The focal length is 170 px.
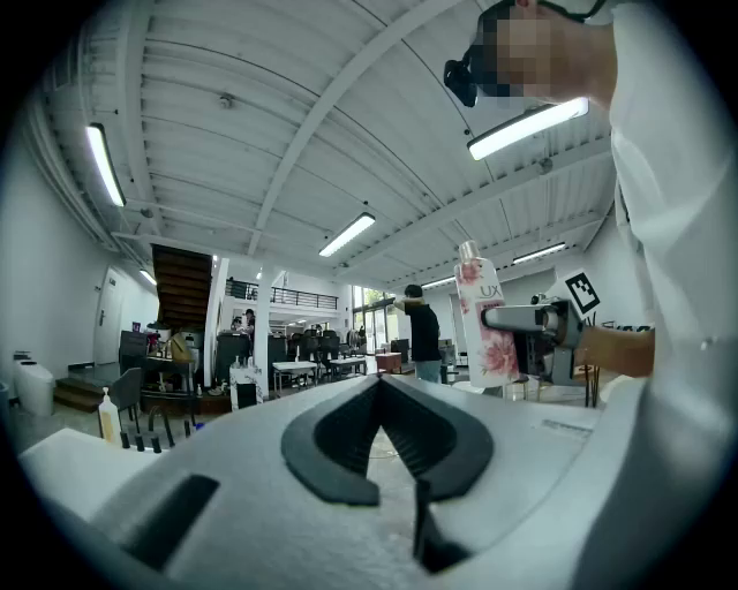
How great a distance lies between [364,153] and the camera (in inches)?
56.05

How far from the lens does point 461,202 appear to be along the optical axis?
196.1cm

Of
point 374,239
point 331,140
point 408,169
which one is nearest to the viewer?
point 331,140

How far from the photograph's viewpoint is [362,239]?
2946 millimetres

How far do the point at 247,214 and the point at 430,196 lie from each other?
8.276 feet

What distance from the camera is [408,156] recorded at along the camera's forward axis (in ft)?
4.758

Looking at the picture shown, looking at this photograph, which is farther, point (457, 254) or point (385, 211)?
point (457, 254)

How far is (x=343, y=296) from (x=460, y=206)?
15.905 ft

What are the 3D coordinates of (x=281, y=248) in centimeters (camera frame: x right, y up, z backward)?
(-167.7, 82.9, -303.2)

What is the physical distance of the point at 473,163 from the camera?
1455 mm

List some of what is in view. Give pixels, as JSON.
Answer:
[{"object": "bottle", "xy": [479, 328]}]

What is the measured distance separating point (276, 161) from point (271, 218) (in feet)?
3.214

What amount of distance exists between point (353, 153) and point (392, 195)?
0.732 m

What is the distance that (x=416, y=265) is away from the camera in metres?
4.134

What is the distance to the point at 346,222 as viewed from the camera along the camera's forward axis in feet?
8.193

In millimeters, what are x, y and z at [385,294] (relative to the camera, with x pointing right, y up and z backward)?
(491, -79, -5621)

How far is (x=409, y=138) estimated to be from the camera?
126.8 cm

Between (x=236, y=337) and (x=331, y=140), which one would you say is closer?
(x=331, y=140)
